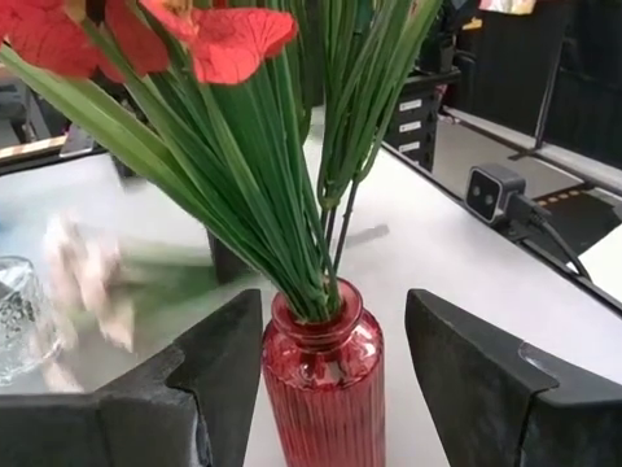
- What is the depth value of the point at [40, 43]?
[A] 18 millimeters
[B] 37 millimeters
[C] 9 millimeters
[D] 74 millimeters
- [D] 74 millimeters
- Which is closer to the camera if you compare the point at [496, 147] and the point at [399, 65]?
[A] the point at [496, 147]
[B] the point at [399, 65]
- [B] the point at [399, 65]
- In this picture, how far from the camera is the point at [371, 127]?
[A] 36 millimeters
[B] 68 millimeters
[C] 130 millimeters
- [C] 130 millimeters
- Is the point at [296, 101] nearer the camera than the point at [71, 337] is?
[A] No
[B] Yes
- [B] Yes
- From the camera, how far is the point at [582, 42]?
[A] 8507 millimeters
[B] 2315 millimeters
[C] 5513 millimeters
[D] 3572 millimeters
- [B] 2315 millimeters
